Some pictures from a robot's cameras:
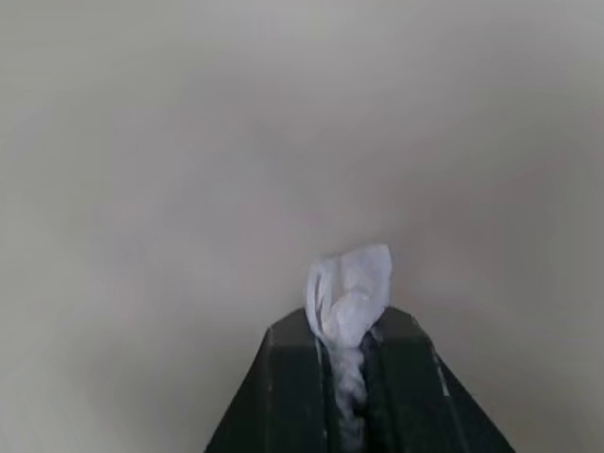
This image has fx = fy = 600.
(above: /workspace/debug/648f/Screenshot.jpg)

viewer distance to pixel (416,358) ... 7 centimetres.
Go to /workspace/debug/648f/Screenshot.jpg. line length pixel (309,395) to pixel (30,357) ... 6 centimetres.
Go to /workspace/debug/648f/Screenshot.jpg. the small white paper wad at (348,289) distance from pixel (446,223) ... 3 centimetres.
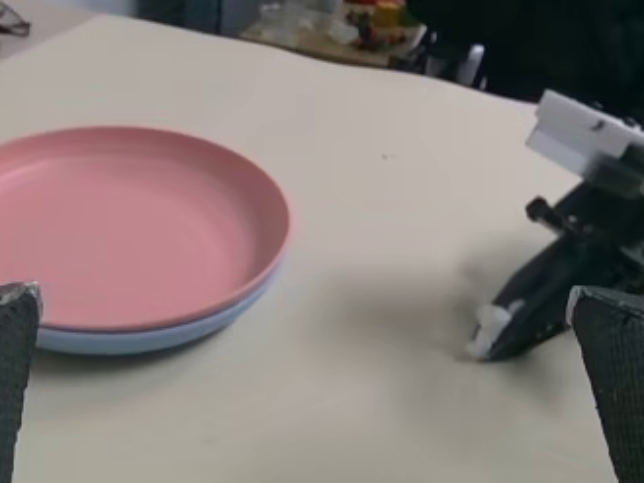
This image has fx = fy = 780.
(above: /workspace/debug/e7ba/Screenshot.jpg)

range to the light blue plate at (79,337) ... 31 centimetres.
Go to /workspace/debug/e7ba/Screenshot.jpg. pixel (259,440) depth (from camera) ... 30 centimetres.
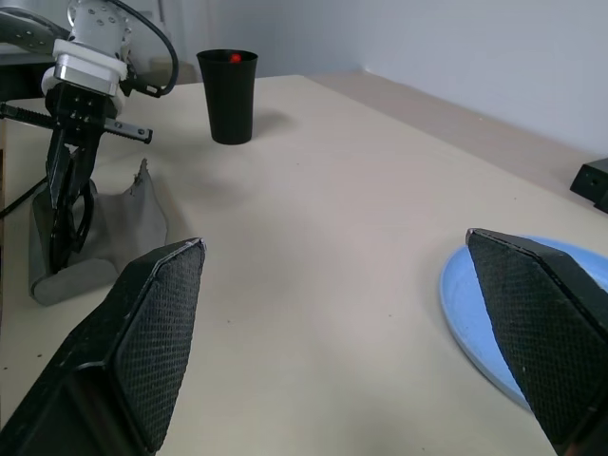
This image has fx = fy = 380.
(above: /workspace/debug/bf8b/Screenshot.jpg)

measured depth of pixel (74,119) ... 30 centimetres.
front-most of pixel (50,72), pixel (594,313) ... Pixel (594,313).
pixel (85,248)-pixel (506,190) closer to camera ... Pixel (85,248).
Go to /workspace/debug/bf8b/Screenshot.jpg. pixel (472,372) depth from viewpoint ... 26 centimetres.
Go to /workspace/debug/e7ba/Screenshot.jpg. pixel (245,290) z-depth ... 35 centimetres.
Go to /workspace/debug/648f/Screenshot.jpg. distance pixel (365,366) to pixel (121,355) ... 5 centimetres.
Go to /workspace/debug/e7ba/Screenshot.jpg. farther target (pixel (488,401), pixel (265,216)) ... Pixel (265,216).
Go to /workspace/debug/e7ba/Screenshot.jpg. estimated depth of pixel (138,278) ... 38 centimetres.
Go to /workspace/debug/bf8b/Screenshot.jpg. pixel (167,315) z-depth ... 7 centimetres.
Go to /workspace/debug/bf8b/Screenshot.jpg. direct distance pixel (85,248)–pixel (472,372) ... 33 centimetres.
